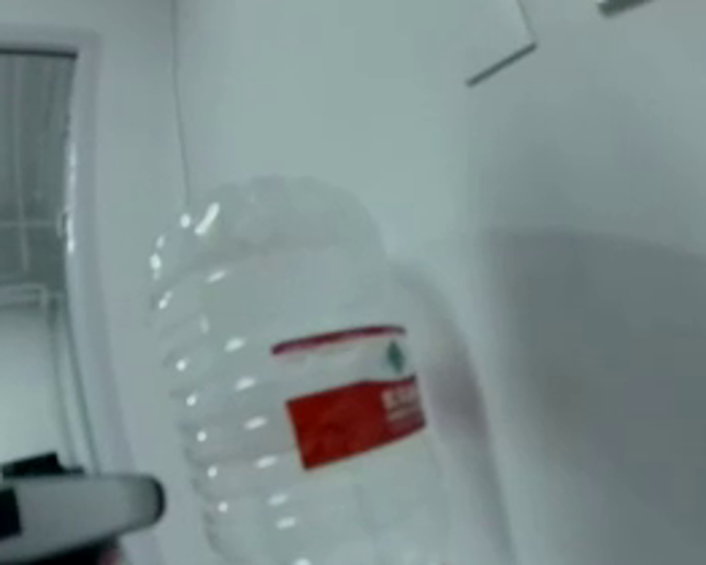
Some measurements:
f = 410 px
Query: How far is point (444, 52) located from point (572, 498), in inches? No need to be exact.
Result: Approximately 19 in.
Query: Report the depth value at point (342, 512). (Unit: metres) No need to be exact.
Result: Approximately 0.27 m.
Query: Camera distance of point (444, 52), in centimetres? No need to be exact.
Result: Approximately 45 cm.
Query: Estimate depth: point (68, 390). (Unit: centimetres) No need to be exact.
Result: Approximately 406 cm.
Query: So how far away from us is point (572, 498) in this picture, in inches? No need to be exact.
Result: Approximately 12 in.
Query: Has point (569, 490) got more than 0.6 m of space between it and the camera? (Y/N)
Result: N.
